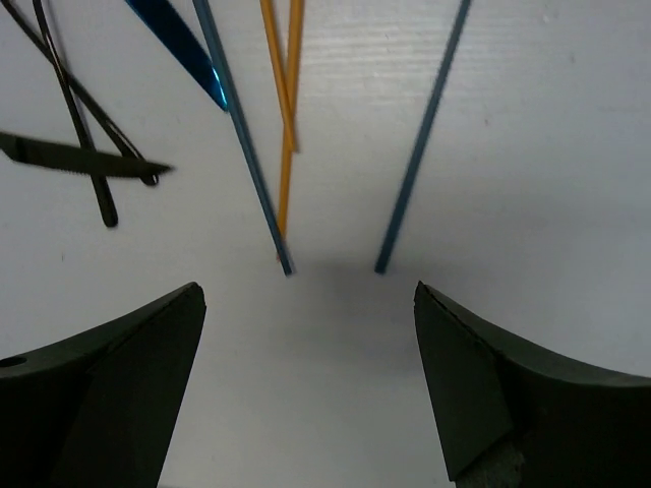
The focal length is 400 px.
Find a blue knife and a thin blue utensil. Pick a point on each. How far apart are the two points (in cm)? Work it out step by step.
Blue knife: pixel (157, 14), depth ≈ 22.3 cm
Thin blue utensil: pixel (437, 90), depth ≈ 21.1 cm
Difference across the image ≈ 16.3 cm
Depth difference = 22.3 - 21.1 = 1.2 cm
Distance = √(difference across the image² + depth difference²) = √(16.3² + 1.2²) = 16.3 cm
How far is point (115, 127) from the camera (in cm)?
24.8
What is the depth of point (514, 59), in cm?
20.1
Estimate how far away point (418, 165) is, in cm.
22.4
